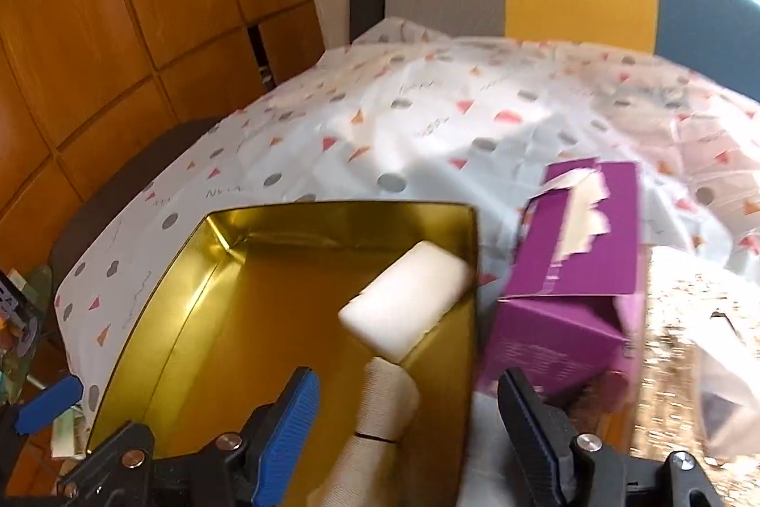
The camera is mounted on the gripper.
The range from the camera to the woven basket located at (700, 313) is 5 in.
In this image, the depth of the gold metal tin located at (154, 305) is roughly 10 in.
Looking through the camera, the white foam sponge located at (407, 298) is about 10 in away.
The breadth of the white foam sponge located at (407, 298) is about 2 in.
